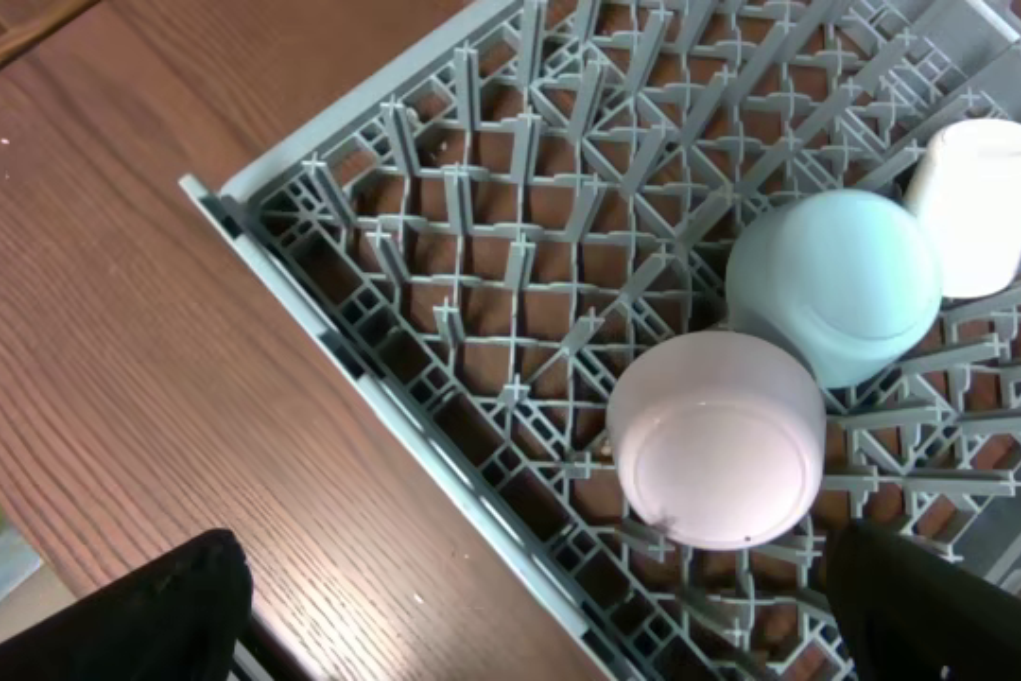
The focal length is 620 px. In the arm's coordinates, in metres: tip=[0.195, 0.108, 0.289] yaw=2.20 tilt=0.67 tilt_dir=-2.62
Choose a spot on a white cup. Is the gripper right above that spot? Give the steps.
White cup: pixel (980, 176)
Going straight down, the gripper lands at: (488, 501)
Offset right in the image ~ 0.268 m
Offset up in the image ~ 0.176 m
Image right, in the arm's axes = (cos(yaw), sin(yaw)) = (cos(2.20), sin(2.20)) = (-0.589, 0.808)
Image up, in the arm's axes = (-sin(yaw), cos(yaw)) = (-0.808, -0.589)
Move = offset right * image right + offset up * image up = 0.268 * (-0.589, 0.808) + 0.176 * (-0.808, -0.589) = (-0.300, 0.113) m
Goal = tip + move = (0.195, 0.108) + (-0.300, 0.113) = (-0.105, 0.221) m
Distance to move = sqrt((-0.300)**2 + 0.113**2) = 0.321 m
Lined up (within 0.02 m)? 0.321 >= 0.02, so no
